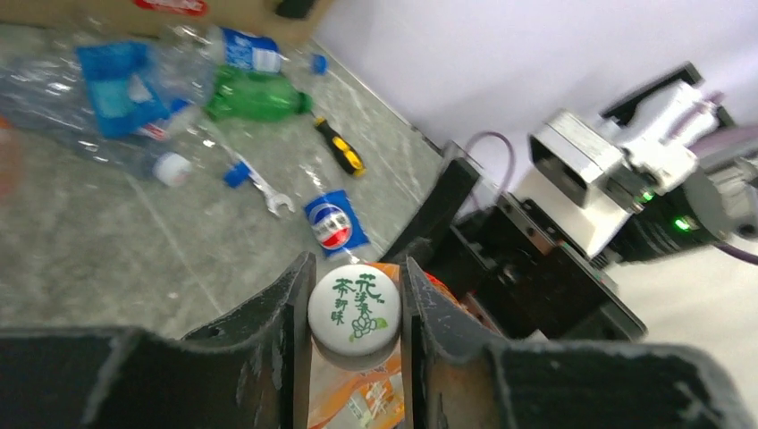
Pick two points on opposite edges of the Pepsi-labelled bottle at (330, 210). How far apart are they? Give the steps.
True span ≈ 5.4 cm
Endpoints: (308, 221), (349, 203)
Span in the image = √((349 - 308)² + (221 - 203)²) = 45 px
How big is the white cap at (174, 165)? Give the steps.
True span ≈ 3.1 cm
Endpoints: (164, 182), (180, 155)
Span in the image = √((180 - 164)² + (182 - 155)²) = 31 px
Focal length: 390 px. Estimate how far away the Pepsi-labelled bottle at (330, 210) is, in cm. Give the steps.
Depth = focal length × true span / span in the image = 390 × 5.4 / 45 = 46.8 cm
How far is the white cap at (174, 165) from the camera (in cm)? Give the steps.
Depth = focal length × true span / span in the image = 390 × 3.1 / 31 = 39.0 cm
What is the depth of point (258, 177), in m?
0.477
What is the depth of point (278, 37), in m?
0.542
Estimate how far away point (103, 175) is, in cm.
37.9
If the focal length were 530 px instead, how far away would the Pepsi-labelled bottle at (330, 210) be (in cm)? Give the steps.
Depth = focal length × true span / span in the image = 530 × 5.4 / 45 = 63.6 cm
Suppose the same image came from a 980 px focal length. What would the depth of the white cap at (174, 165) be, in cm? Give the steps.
Depth = focal length × true span / span in the image = 980 × 3.1 / 31 = 98.0 cm
